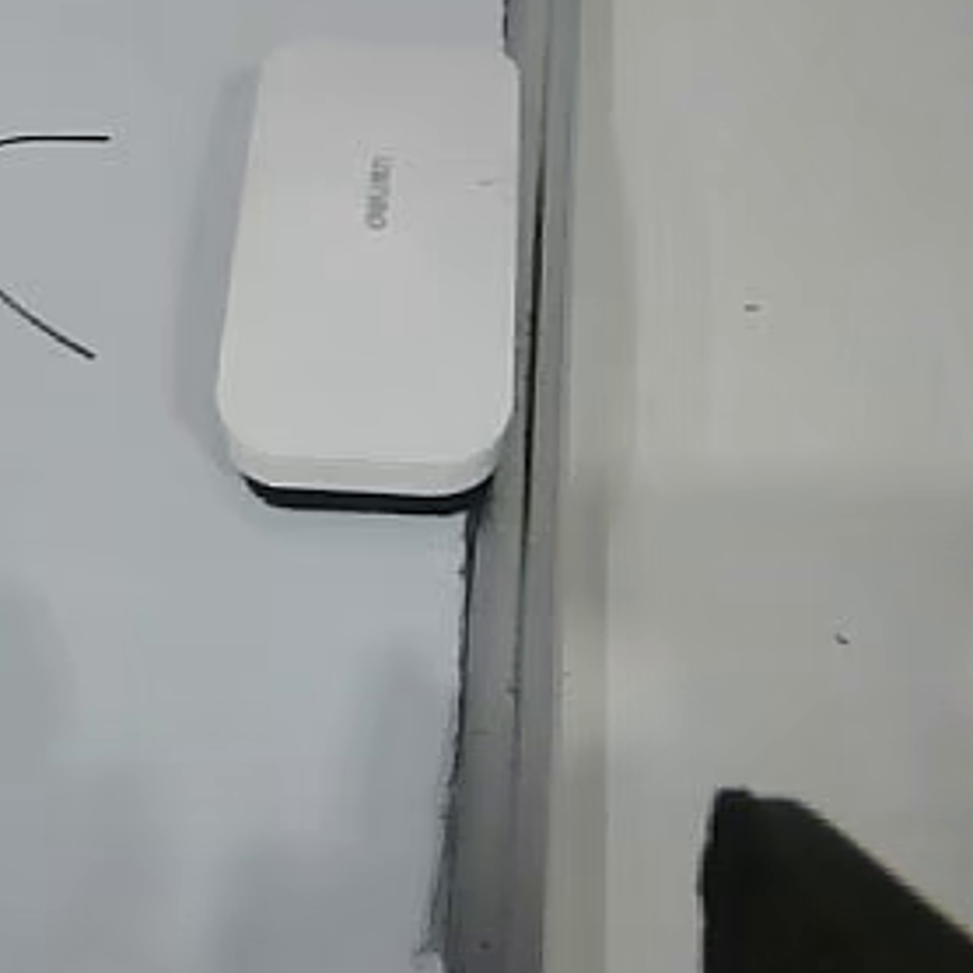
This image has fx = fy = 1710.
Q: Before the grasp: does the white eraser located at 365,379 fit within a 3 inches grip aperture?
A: Yes
